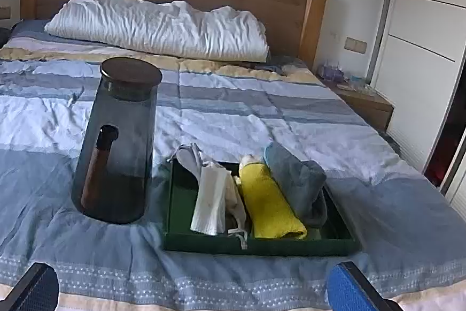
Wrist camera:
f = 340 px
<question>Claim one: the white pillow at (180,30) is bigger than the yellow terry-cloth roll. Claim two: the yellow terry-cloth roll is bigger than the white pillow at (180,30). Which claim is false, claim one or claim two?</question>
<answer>Claim two</answer>
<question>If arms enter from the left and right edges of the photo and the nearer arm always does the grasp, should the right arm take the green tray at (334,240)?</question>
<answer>Yes</answer>
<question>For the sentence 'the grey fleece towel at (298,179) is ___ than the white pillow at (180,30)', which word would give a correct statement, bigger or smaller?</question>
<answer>Smaller</answer>
